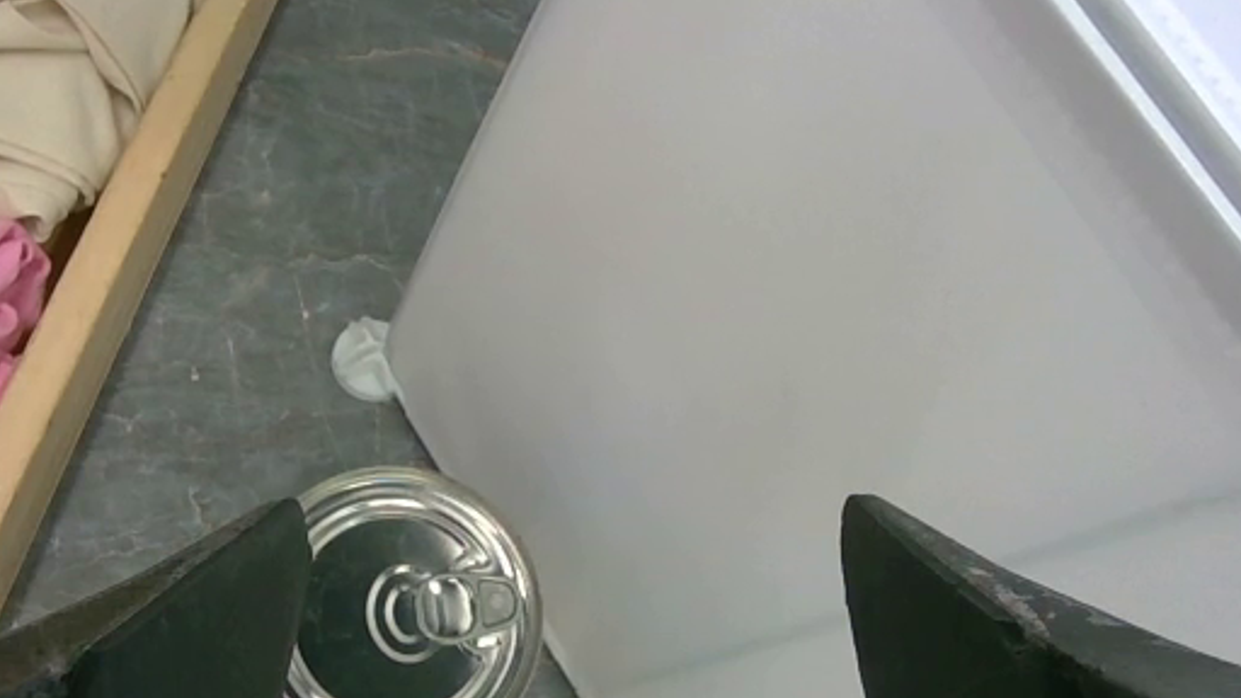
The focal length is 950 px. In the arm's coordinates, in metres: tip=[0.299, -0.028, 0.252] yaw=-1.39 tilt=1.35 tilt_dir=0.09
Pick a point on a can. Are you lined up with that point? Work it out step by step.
Can: pixel (420, 628)
Spot straight below the gripper: (384, 667)
Offset right in the picture ≈ 0.009 m
Offset up in the picture ≈ 0.012 m
Picture right, in the arm's axes = (cos(yaw), sin(yaw)) = (cos(-1.39), sin(-1.39)) = (0.180, -0.984)
Picture up, in the arm's axes = (-sin(yaw), cos(yaw)) = (0.984, 0.180)
Move = offset right × picture right + offset up × picture up = 0.009 × (0.180, -0.984) + 0.012 × (0.984, 0.180) = (0.013, -0.007) m
Goal = tip + move = (0.299, -0.028) + (0.013, -0.007) = (0.312, -0.035) m
Length of the move = √(0.013² + (-0.007)²) = 0.015 m
Lined up (within 0.02 m)? 0.015 < 0.02, so yes
